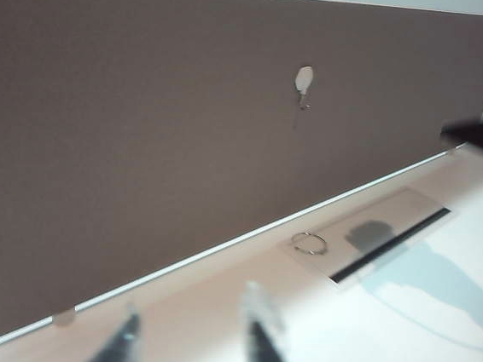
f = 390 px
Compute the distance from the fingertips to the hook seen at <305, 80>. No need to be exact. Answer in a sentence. The distance separating the hook seen at <305, 80> from the fingertips is 44 cm.
